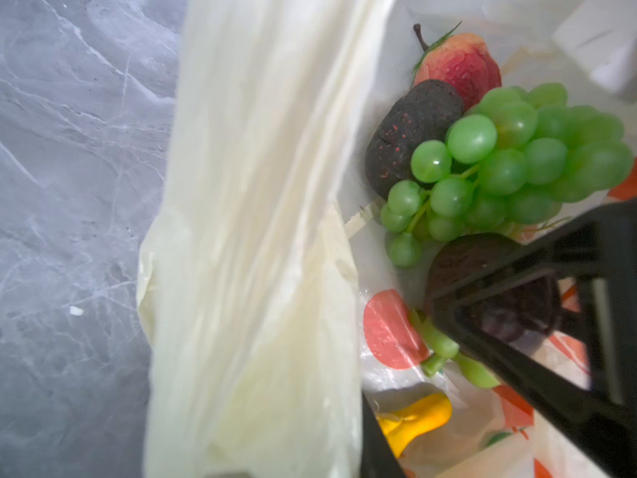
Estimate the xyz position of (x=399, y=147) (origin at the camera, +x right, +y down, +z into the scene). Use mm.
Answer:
(47, -49, 154)

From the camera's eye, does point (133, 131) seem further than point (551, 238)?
Yes

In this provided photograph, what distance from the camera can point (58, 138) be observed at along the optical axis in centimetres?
15.3

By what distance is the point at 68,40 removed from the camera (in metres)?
0.173

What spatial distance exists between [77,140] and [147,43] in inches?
3.22

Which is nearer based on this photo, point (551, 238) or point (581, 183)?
point (551, 238)

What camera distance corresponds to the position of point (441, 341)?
0.465 feet

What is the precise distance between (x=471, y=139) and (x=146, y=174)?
0.569 ft

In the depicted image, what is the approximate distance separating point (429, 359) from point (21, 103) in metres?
0.270

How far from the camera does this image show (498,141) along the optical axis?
0.407ft

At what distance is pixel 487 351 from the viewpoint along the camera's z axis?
0.096m

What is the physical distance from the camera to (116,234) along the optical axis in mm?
143

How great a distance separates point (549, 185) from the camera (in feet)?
0.396

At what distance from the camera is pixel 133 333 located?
5.16 inches

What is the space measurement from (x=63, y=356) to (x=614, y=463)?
195mm

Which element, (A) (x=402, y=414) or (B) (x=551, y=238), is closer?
(B) (x=551, y=238)

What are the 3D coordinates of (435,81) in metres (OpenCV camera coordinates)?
(0.070, -0.089, 0.159)

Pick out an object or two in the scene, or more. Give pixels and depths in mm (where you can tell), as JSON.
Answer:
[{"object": "dark avocado", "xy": [473, 255]}, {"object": "stem", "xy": [419, 37]}, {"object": "yellow banana", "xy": [410, 417], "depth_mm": 137}]
